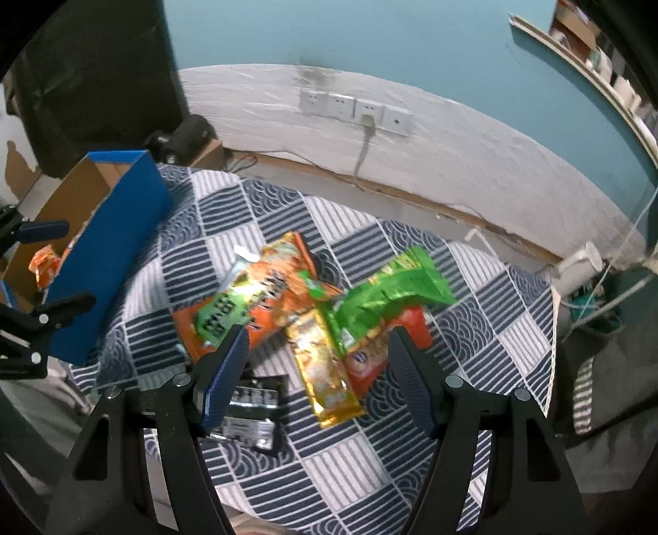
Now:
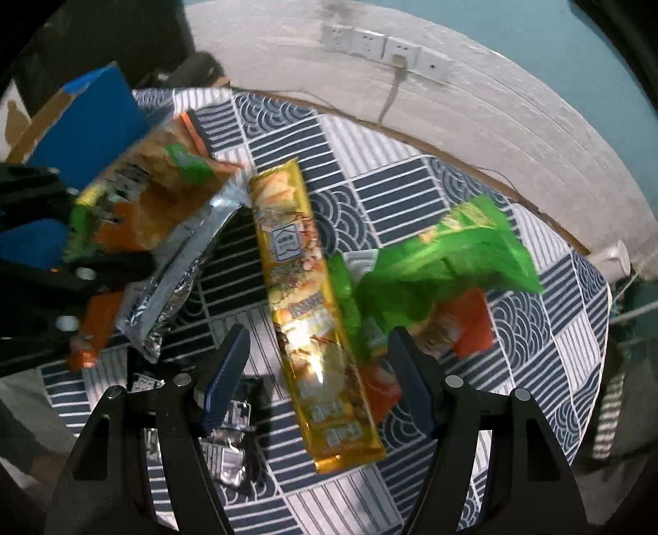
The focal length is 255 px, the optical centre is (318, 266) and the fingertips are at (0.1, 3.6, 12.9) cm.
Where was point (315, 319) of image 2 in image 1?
[312, 332]
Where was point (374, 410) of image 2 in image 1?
[354, 387]
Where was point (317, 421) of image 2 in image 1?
[318, 391]
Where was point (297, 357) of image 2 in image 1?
[303, 355]
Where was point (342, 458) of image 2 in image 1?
[336, 418]
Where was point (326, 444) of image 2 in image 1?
[325, 405]
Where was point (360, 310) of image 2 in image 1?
[338, 326]
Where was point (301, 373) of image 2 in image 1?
[307, 364]
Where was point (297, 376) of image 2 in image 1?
[304, 366]
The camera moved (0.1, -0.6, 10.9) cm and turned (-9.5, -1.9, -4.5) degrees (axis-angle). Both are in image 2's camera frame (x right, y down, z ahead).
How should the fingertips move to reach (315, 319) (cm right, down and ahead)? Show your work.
Match in image 1: (312, 332)
Lens distortion: too large to triangulate
Depth: about 14.0 cm
Right of the camera = (x - centre x) * depth / focal length = (315 - 318) * 14.0 / 255 = -0.2 cm
Down from the camera = (y - centre y) * depth / focal length = (319 - 266) * 14.0 / 255 = 2.9 cm
Offset = (right, down, depth) - fingertips = (-0.2, 2.9, 14.0) - (0.1, 3.6, 12.9) = (-0.3, -0.7, 1.1) cm
Would closing now pinch that exact spot? maybe
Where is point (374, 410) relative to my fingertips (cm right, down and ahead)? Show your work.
Match in image 1: (354, 387)
Lens distortion: noticeable, but triangulation still works here
Corrected for the turn = (354, 387) rotated by (9.5, 1.9, 4.5) degrees = (353, 342)
Disparity in y = 342 - 410 = -68 px
Pixels from centre = 342 - 266 = 76 px
Depth = (focal length * move down - pixels from centre * move ahead) / disparity = (255 * (-0.6) - 76 * 10.9) / (-68) = (-153 - 828.4) / (-68) = -981.4 / (-68) = 14.4 cm
Right of the camera: about 3.7 cm
Down from the camera: about 9.4 cm
Offset = (right, down, depth) - fingertips = (3.7, 9.4, 14.4) - (0.1, 3.6, 12.9) = (3.6, 5.8, 1.5) cm
Would closing now pinch that exact spot? no
